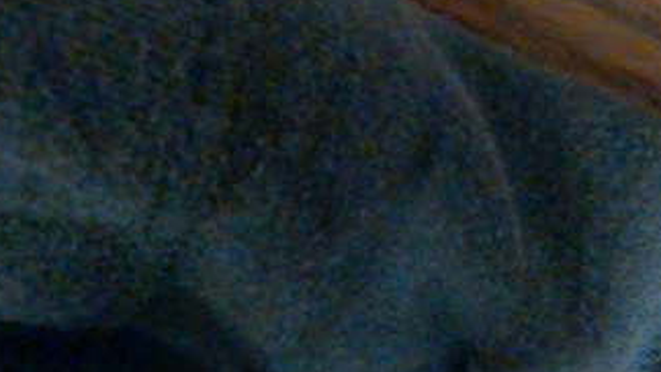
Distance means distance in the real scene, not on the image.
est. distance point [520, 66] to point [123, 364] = 7.2 cm
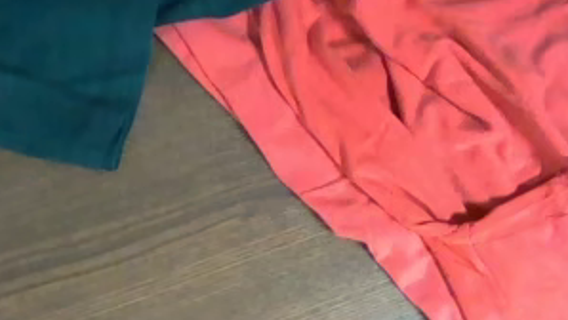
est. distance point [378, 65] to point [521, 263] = 16.2 cm
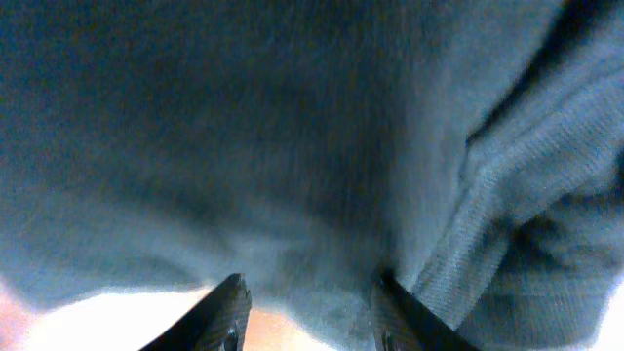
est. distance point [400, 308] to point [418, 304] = 0.5 cm
